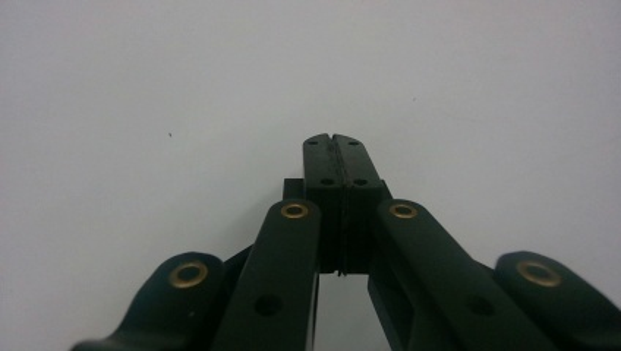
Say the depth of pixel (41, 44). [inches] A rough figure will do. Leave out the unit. 8
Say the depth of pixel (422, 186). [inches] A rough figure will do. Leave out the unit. 5
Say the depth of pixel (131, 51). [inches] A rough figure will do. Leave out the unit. 7
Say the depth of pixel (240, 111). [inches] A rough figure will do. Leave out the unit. 6
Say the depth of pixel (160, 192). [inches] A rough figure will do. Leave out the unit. 6
